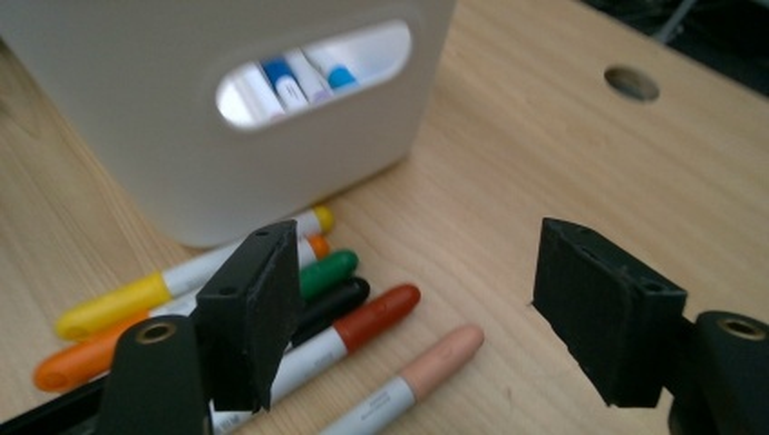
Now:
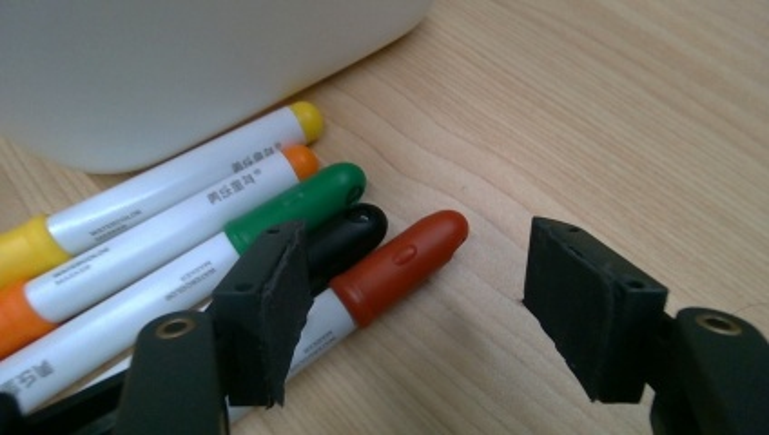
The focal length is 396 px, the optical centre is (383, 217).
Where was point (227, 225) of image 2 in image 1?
hidden
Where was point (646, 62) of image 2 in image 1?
[552, 190]
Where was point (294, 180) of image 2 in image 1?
[314, 258]
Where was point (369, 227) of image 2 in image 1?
[358, 291]
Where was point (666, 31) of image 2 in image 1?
[568, 169]
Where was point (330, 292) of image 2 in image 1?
[331, 328]
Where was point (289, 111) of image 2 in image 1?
[312, 212]
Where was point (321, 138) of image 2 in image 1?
[332, 231]
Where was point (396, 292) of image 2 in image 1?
[372, 332]
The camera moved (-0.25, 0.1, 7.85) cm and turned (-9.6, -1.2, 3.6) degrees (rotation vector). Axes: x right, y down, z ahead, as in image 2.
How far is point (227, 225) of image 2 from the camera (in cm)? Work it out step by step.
In image 1: hidden, so can't triangulate
Depth by eye ≈ 11.6 cm
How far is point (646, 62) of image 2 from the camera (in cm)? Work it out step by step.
In image 1: (552, 190)
Lens distortion: small
With the camera's turn undone = (552, 190) rotated by (9.6, 1.2, -3.6) degrees = (563, 110)
Disparity in x = 563 − 646 = -83 px
Pixels from centre = 563 − 383 = 180 px
Depth = (focal length × move right − pixels from centre × move ahead) / disparity = (396 × (-0.25) − 180 × 7.85) / (-83) = (-99 − 1413) / (-83) = -1512 / (-83) = 18.2 cm
